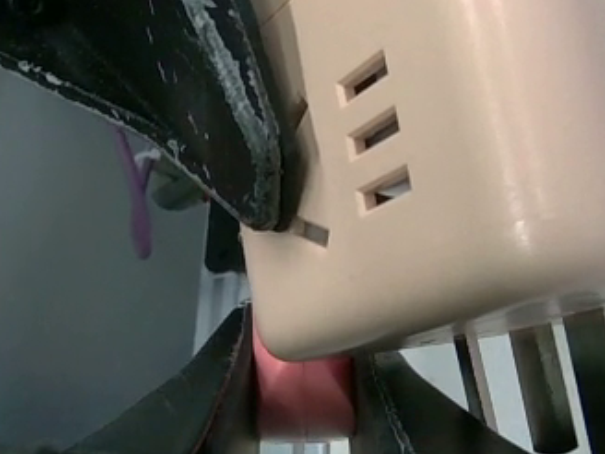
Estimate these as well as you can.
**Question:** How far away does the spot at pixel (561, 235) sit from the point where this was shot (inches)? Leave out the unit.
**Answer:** 2.4

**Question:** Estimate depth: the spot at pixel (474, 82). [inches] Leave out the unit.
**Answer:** 2.6

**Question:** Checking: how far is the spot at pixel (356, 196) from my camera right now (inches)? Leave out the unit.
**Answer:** 3.1

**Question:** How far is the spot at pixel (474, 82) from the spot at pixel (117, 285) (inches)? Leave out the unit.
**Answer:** 17.3

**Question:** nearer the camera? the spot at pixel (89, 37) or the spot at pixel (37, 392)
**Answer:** spot at pixel (89, 37)

